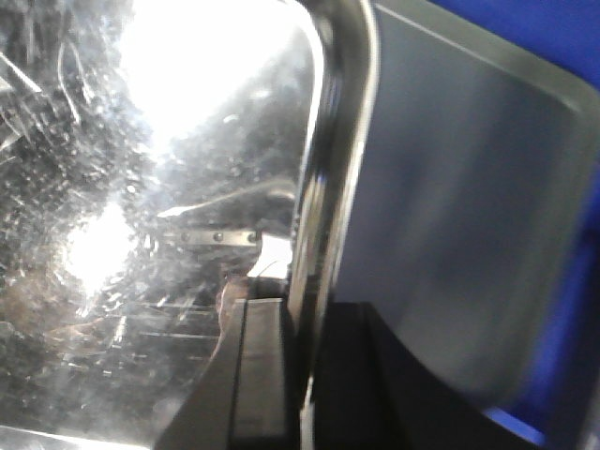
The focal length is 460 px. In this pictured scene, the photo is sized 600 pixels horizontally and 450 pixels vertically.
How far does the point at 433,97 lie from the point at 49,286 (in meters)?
0.251

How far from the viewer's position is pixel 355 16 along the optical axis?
122 mm

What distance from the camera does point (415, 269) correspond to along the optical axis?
29.0 centimetres

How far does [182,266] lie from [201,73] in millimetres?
57

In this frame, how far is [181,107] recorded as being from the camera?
135 mm

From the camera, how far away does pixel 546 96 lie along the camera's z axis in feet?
1.025

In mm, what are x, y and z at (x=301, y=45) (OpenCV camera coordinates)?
(1, -46, 131)

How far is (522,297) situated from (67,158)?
0.818 feet

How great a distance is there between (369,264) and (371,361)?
7.76 inches

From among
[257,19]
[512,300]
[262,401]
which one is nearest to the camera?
[262,401]

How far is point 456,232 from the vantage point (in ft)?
0.970

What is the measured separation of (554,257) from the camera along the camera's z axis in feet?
0.957

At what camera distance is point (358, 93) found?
12.6 centimetres

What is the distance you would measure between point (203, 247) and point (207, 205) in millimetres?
13

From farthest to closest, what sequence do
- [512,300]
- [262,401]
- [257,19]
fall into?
[512,300] → [257,19] → [262,401]

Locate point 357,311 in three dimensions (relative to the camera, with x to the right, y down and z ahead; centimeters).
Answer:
(1.3, 2.3, 10.5)

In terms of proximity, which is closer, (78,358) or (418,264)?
(78,358)

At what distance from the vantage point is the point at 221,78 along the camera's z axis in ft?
0.439

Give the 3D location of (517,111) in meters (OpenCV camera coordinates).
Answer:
(0.144, -0.065, 0.308)

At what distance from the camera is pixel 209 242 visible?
139 mm

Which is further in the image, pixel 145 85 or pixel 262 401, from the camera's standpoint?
pixel 145 85

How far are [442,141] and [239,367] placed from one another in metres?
0.249
